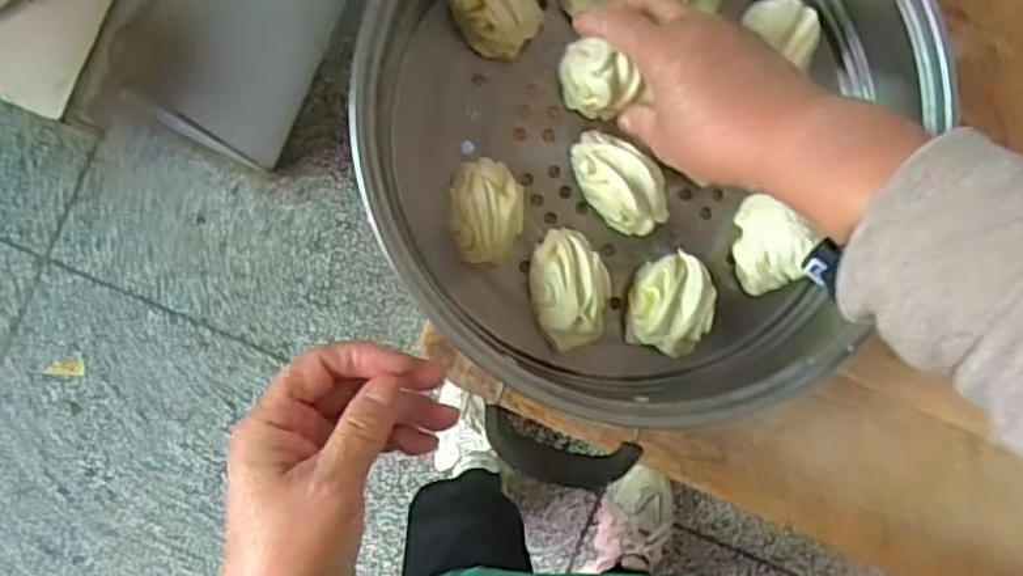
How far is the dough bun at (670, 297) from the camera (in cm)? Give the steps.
Edges: (678, 250), (677, 356)
Real span ≈ 6.4 cm
Span in the image = √((678 - 677)² + (356 - 250)²) = 106 px
Focal length ≈ 790 px
Distance = focal length × real span / span in the image = 790 × 6.4 / 106 = 47.7 cm
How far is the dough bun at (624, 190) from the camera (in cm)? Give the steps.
Edges: (582, 133), (662, 224)
Real span ≈ 7.1 cm
Span in the image = √((662 - 582)² + (224 - 133)²) = 121 px
Distance = focal length × real span / span in the image = 790 × 7.1 / 121 = 46.4 cm
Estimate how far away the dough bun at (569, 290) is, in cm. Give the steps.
Edges: (565, 227), (565, 352)
Real span ≈ 7.3 cm
Span in the image = 352 - 227 = 125 px
Distance = focal length × real span / span in the image = 790 × 7.3 / 125 = 46.1 cm
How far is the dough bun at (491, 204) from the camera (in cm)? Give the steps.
Edges: (486, 156), (486, 264)
Real span ≈ 6.2 cm
Span in the image = 264 - 156 = 108 px
Distance = focal length × real span / span in the image = 790 × 6.2 / 108 = 45.4 cm
